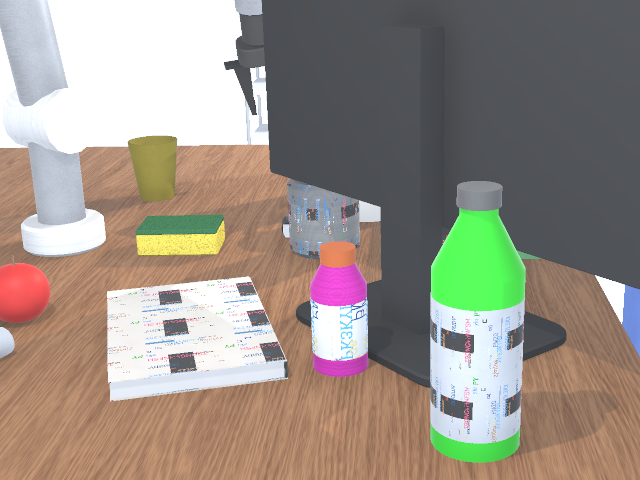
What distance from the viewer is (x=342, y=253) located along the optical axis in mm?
765

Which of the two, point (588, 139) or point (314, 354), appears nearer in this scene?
point (588, 139)

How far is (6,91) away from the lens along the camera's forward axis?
403.6 cm

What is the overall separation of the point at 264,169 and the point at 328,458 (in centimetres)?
90.4

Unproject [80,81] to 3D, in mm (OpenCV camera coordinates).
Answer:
(-1023, -677, 3994)

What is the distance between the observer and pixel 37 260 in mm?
1112

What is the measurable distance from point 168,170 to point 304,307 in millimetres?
504

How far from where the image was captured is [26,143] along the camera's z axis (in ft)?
3.664

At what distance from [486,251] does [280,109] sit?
44.1cm

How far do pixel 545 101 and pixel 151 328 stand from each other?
1.326 ft

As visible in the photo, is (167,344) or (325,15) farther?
(325,15)

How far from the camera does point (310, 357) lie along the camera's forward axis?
82.7 centimetres

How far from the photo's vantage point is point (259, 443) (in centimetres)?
68.8

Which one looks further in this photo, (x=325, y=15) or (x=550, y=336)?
(x=325, y=15)

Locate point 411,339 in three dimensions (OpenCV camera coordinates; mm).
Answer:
(81, 89, 832)

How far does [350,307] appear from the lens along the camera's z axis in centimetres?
77.1

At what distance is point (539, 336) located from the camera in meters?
0.829
